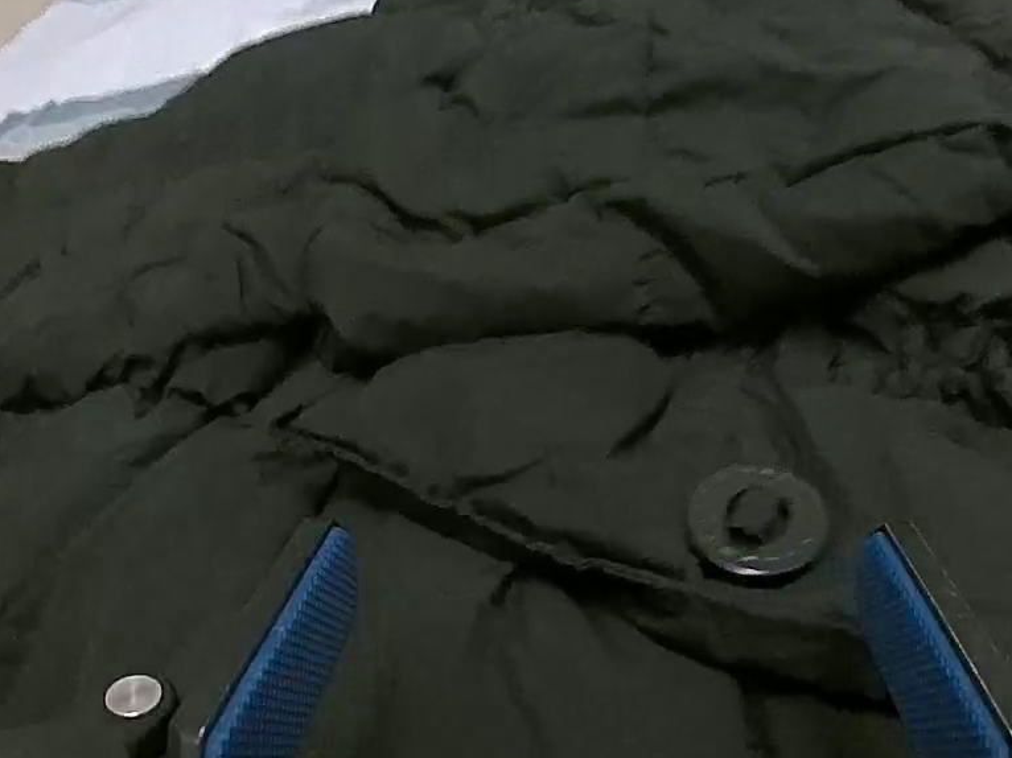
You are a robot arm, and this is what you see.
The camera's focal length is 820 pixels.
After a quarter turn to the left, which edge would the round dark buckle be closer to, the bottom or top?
top

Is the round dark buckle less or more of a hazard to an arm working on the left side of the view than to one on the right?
less

